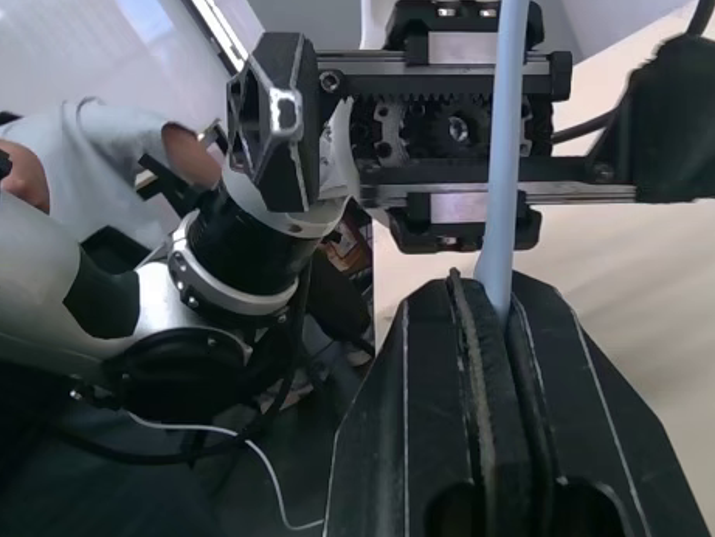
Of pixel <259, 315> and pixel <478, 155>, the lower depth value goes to pixel <478, 155>.
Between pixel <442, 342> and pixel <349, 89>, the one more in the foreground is pixel <442, 342>.
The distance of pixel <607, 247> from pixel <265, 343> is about 197 mm.
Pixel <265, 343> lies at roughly 336 mm from the camera.
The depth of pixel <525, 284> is 80 mm.
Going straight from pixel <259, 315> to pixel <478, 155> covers 188 mm.
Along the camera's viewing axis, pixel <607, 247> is 336 mm out.
